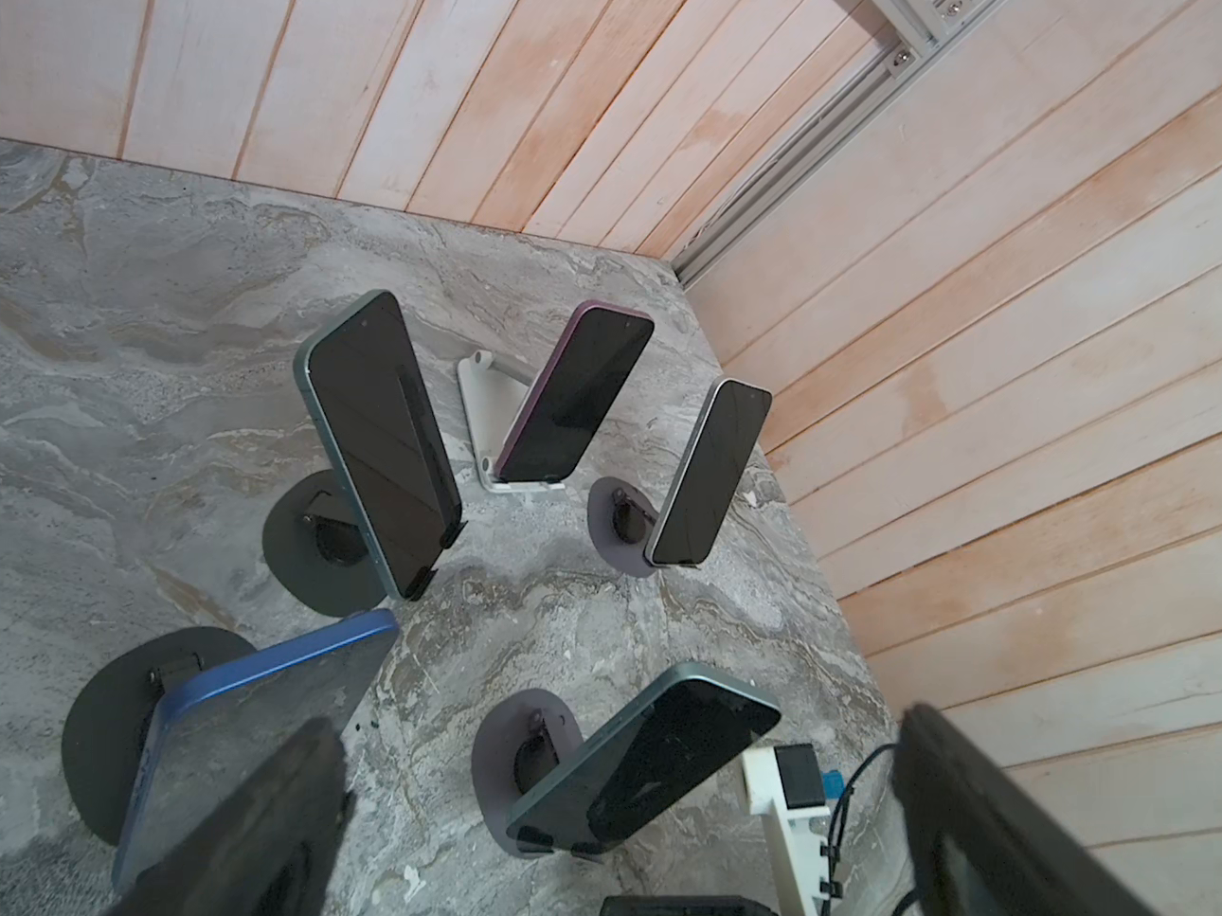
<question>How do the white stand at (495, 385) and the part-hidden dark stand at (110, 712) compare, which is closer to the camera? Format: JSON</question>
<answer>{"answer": "part-hidden dark stand"}</answer>
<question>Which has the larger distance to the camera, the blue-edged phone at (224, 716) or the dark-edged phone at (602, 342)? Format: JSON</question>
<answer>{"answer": "dark-edged phone"}</answer>
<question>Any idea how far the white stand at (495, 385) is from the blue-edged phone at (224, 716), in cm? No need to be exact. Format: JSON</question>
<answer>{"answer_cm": 35}</answer>
